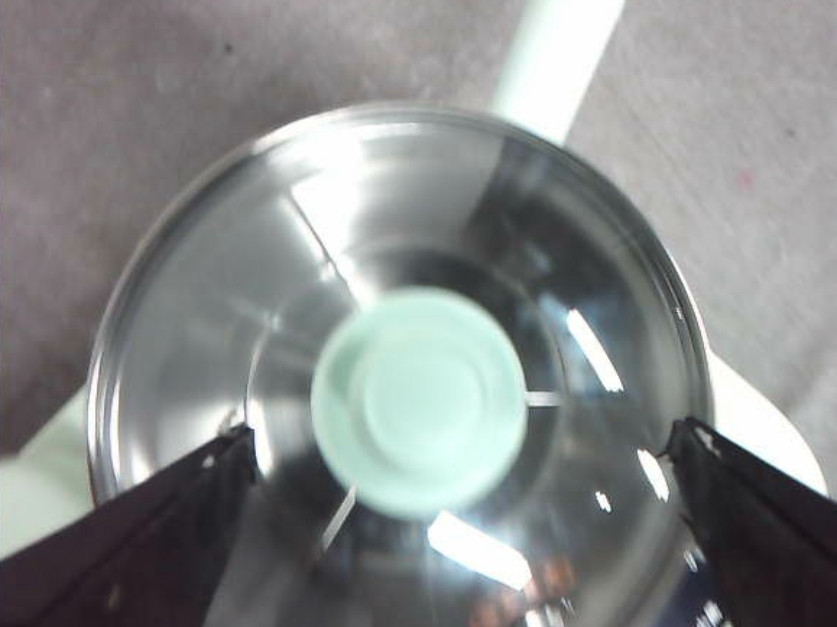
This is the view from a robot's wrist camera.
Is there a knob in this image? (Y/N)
Y

